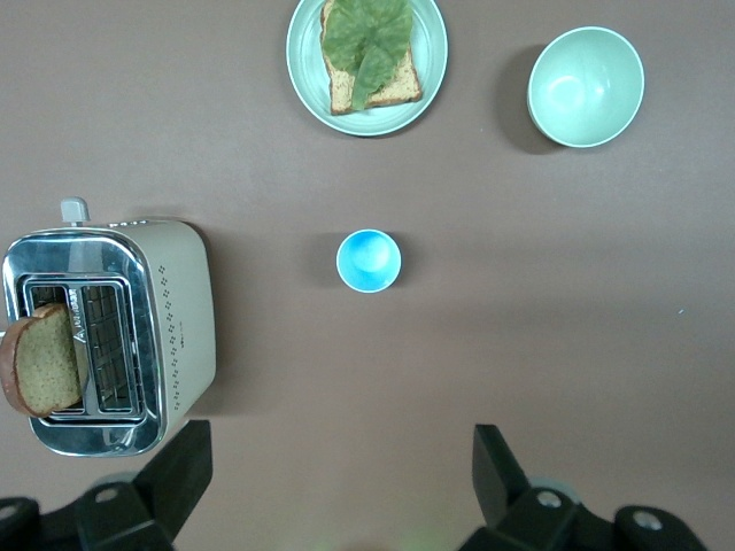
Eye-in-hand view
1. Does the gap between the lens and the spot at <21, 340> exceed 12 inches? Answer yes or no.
yes
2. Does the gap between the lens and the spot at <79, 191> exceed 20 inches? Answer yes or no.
yes
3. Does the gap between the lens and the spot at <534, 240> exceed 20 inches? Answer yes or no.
yes
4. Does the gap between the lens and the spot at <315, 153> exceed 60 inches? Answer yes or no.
no
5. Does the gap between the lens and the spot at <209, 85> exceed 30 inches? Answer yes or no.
no
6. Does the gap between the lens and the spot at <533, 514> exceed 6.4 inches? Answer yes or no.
no
